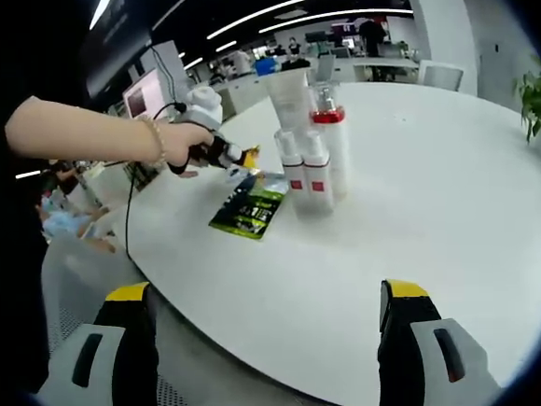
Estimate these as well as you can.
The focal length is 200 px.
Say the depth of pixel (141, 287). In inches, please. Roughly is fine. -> 3 inches
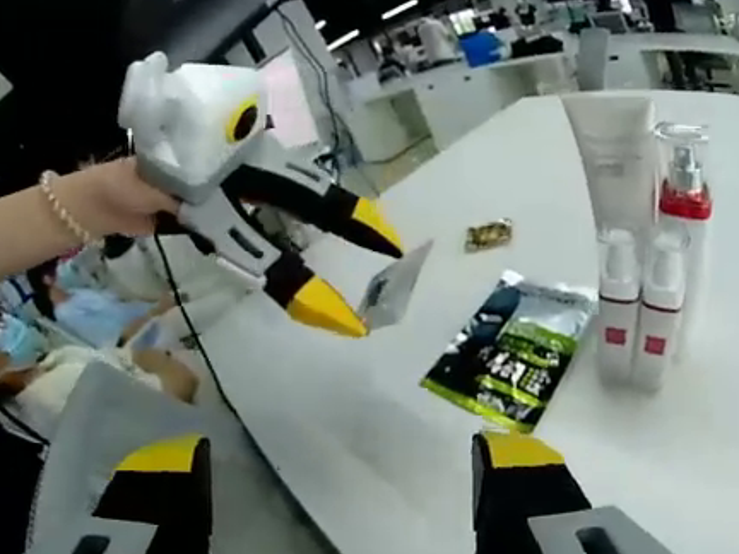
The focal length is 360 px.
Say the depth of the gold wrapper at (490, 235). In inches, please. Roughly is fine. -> 18 inches
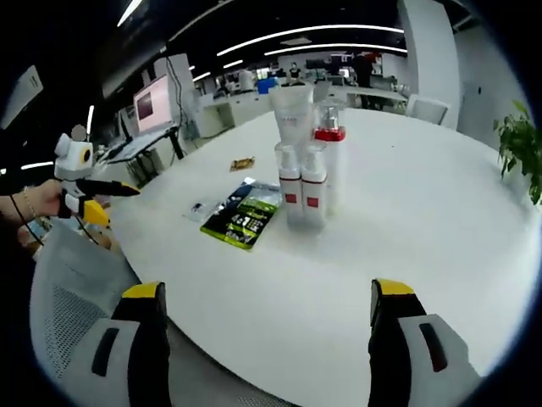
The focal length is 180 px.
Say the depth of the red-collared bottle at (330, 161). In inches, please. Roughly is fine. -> 8 inches
